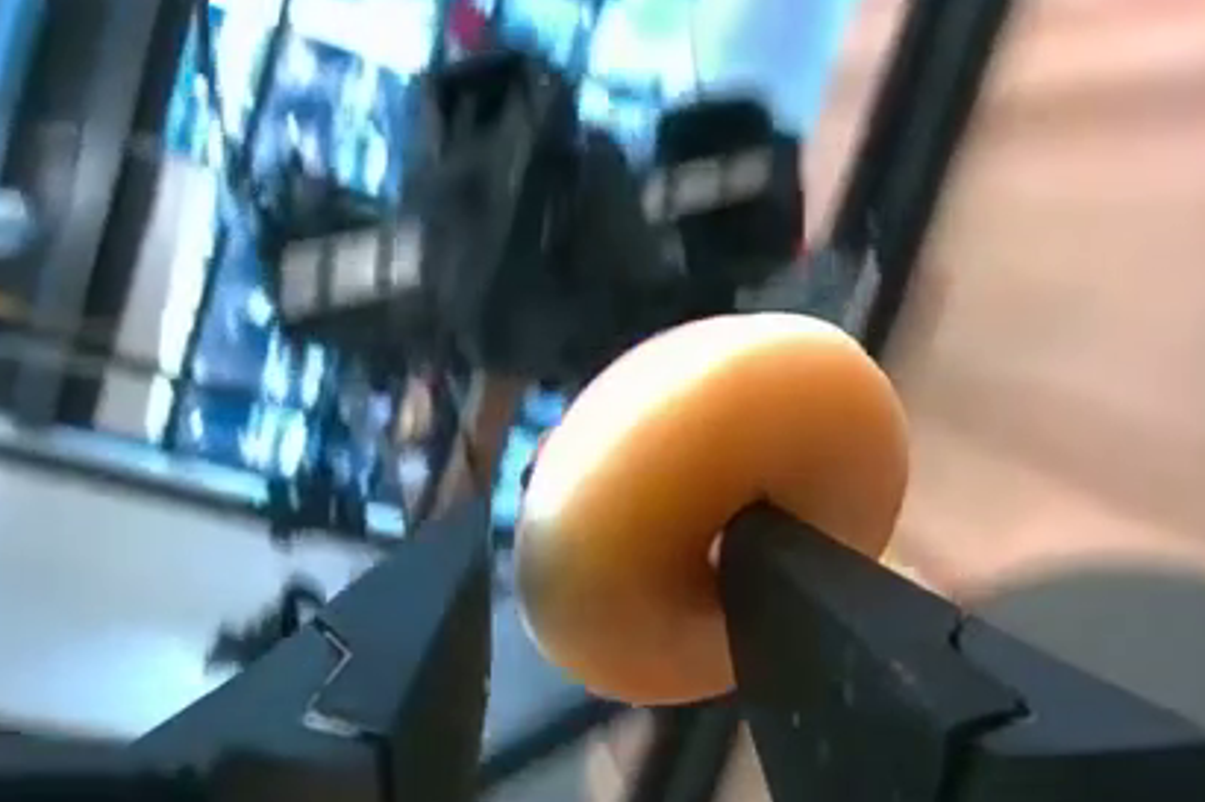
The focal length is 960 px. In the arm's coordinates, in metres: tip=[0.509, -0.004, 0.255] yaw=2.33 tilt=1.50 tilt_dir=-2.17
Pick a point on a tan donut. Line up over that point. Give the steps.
Tan donut: at (706, 503)
Where the gripper would land: (625, 544)
Gap right in the image ≈ 0.012 m
Gap up in the image ≈ -0.005 m (measured in the arm's xy plane; from this camera angle, the point appears above the landing spot)
Image right, in the arm's axes = (cos(yaw), sin(yaw)) = (cos(2.33), sin(2.33)) = (-0.688, 0.725)
Image up, in the arm's axes = (-sin(yaw), cos(yaw)) = (-0.725, -0.688)
Move = gap right × image right + gap up × image up = 0.012 × (-0.688, 0.725) + (-0.005) × (-0.725, -0.688) = (-0.005, 0.012) m
Goal = tip + move = (0.509, -0.004) + (-0.005, 0.012) = (0.504, 0.008) m
Distance to move = √((-0.005)² + 0.012²) = 0.013 m
Already lined up (within 0.02 m)? 0.013 < 0.02, so yes
